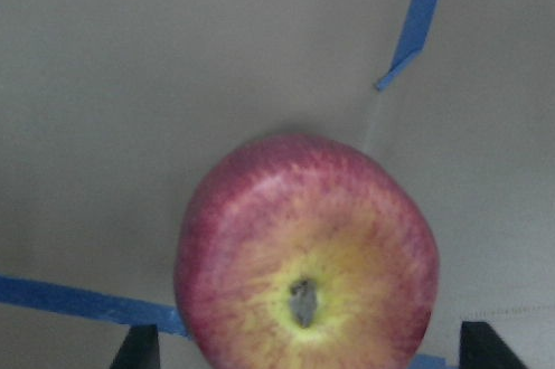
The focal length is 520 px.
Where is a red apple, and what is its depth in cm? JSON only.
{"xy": [309, 261], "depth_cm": 13.4}
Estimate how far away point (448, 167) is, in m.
0.198
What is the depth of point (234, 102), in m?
0.181
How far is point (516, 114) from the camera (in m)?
0.200
